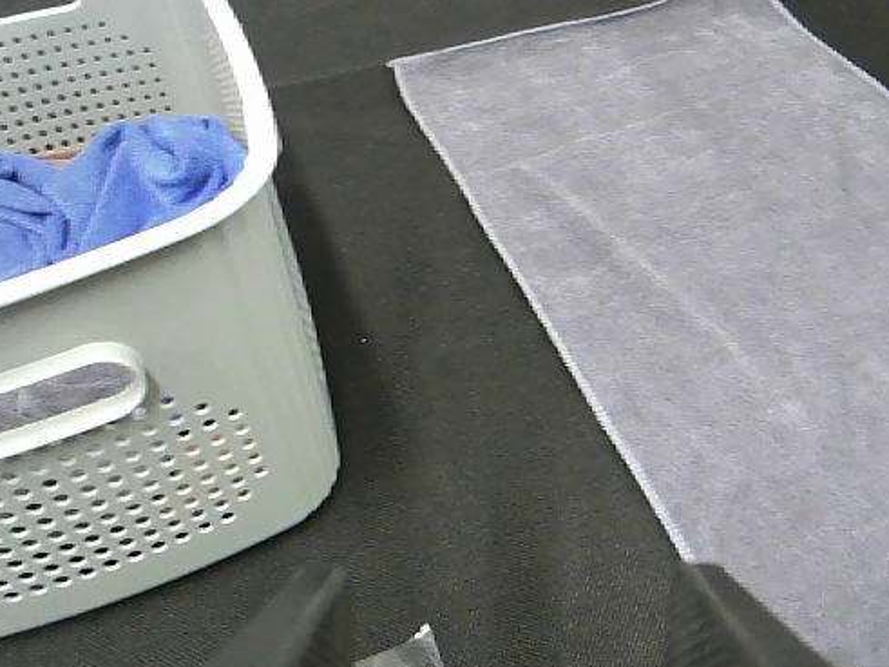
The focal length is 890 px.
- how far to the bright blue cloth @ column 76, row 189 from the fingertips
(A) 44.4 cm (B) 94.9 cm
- (A)
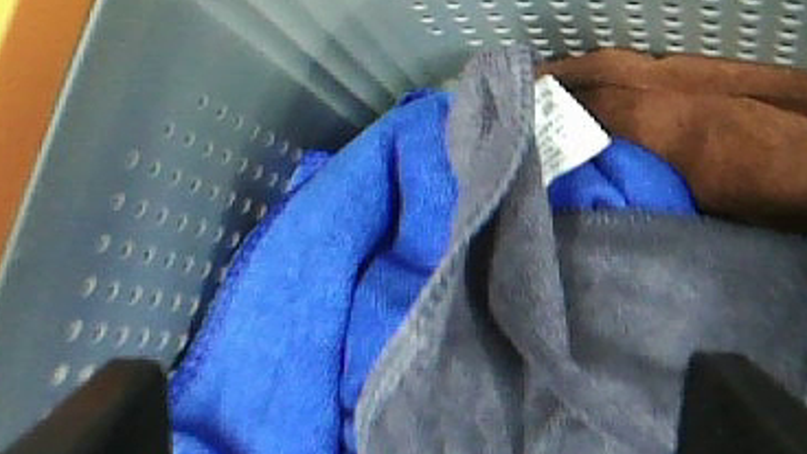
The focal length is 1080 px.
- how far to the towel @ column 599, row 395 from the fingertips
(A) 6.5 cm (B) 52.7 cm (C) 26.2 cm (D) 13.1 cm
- (D)
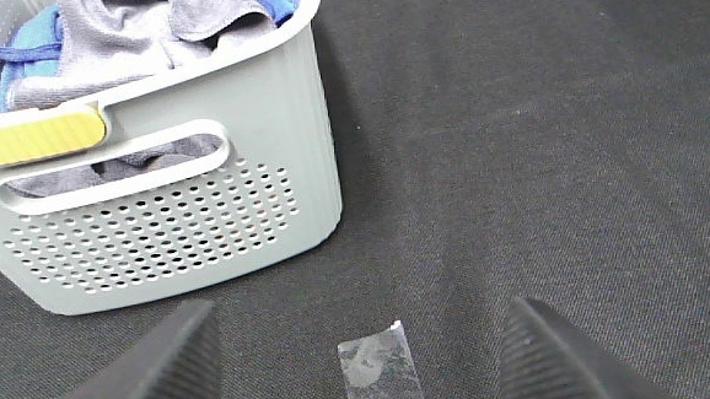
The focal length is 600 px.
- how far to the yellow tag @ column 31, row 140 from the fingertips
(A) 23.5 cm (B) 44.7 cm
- (A)
